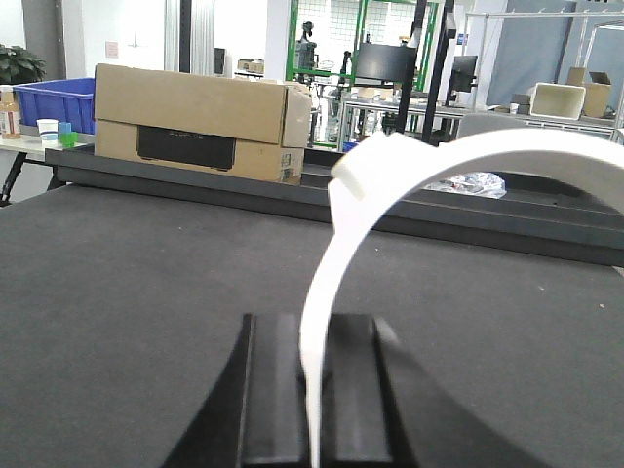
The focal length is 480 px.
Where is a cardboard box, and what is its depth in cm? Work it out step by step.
Position in the image: (221, 126)
Edge pixels: (96, 111), (307, 136)
Apparent size = sqrt((307 - 96)^2 + (136 - 111)^2) = 212 px
True size: about 50.9 cm
Distance from the camera = focal length * true size / apparent size = 480 * 50.9 / 212 = 115.2 cm
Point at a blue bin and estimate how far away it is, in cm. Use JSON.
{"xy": [61, 99], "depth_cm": 182.7}
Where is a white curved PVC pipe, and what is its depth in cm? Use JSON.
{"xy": [386, 168], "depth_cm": 11.4}
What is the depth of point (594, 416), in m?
0.550
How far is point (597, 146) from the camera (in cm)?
10.8
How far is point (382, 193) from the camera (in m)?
0.110
